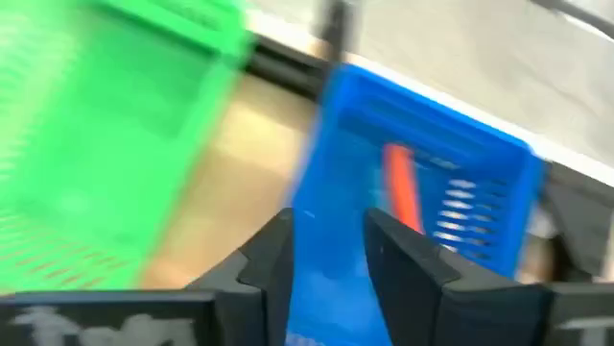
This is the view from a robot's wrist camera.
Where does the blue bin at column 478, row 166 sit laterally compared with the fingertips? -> right by 3.6 in
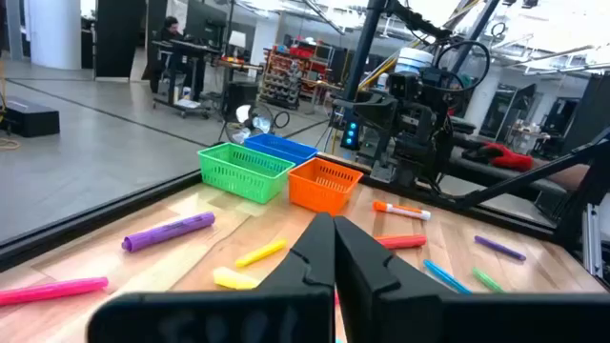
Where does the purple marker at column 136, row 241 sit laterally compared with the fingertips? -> left by 6.6 in
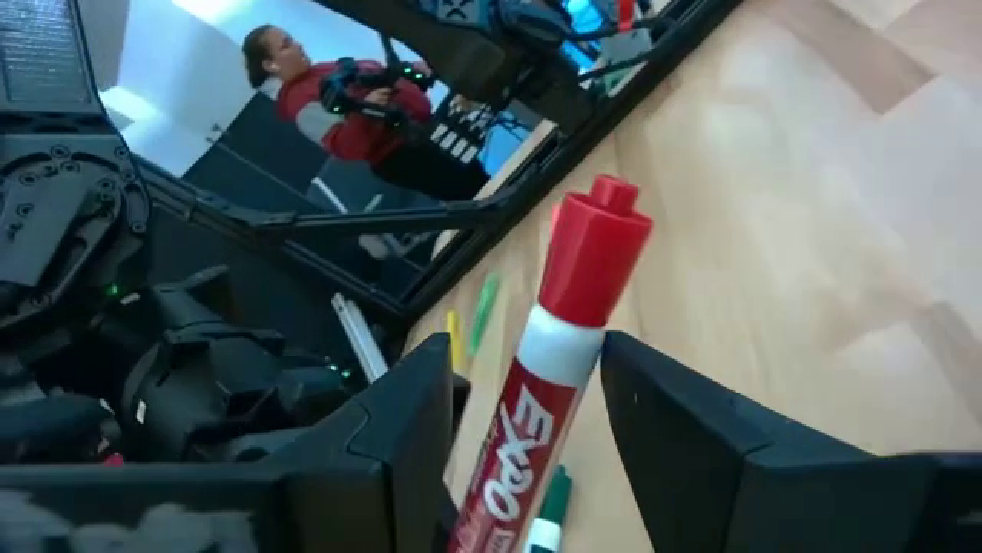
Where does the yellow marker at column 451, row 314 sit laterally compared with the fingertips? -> left by 2.0 in
